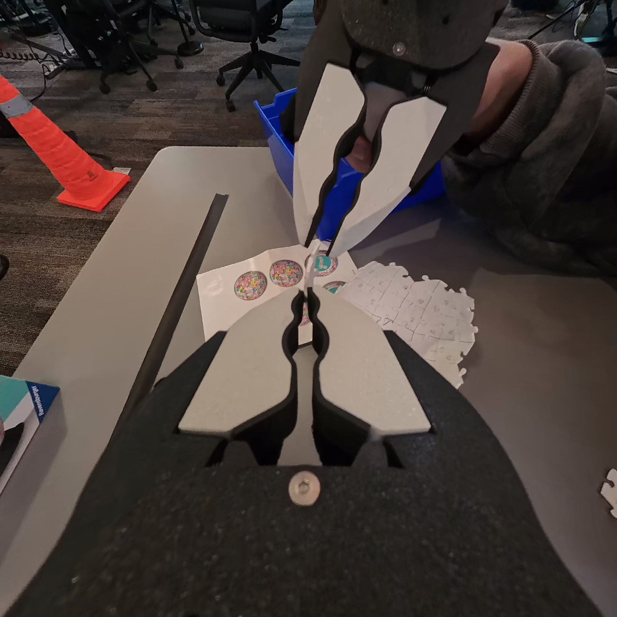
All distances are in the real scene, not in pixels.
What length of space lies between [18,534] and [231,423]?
1.153 ft

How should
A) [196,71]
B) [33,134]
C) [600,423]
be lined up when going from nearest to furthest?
[600,423], [33,134], [196,71]

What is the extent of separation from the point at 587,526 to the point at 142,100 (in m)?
2.969

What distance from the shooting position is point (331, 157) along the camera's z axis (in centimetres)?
13.9

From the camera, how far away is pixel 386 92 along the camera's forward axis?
15.0cm

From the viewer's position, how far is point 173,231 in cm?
40.5

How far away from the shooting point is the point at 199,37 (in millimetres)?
2497

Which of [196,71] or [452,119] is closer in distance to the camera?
[452,119]

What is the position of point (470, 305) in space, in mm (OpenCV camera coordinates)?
(139, -3, 222)

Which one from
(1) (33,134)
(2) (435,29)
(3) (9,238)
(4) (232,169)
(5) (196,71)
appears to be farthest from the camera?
(5) (196,71)

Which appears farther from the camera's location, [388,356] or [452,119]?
[452,119]

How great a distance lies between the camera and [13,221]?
1.460 metres

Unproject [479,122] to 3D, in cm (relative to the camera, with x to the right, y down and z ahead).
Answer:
(14.4, -15.7, 21.8)

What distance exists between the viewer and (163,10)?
248.1cm

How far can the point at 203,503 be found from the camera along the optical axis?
47 mm

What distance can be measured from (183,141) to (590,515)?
223.4cm

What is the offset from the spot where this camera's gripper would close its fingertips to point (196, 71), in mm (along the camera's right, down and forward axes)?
(-939, -1989, 2037)

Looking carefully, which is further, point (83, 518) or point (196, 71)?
point (196, 71)

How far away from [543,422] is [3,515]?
52.4 centimetres

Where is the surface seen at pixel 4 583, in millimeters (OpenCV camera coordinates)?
(-262, 237, 222)

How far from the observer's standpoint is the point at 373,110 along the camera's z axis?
0.158m

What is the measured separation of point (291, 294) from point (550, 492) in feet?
0.966

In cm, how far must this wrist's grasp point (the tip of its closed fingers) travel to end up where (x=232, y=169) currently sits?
42.7

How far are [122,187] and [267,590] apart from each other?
77.91 inches

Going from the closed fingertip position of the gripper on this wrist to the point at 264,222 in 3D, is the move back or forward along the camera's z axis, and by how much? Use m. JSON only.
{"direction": "forward", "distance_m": 0.258}

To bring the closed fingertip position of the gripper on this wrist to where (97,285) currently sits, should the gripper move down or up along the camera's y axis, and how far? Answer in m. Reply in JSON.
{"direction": "up", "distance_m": 0.022}

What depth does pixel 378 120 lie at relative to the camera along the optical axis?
161 millimetres
